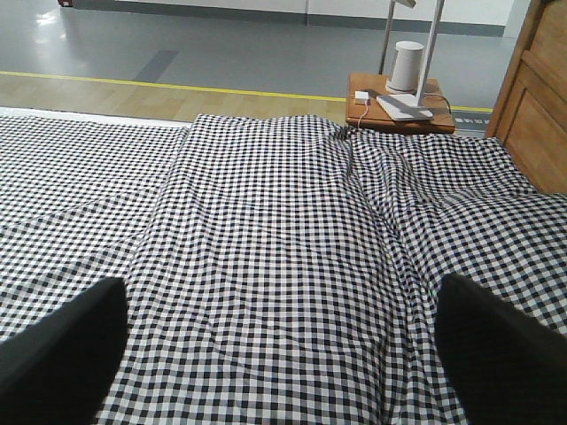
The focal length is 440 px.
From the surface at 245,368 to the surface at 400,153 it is 87.9 cm.
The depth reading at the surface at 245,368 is 67.2 cm.
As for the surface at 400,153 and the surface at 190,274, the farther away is the surface at 400,153.
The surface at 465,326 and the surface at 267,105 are 284.7 cm apart.
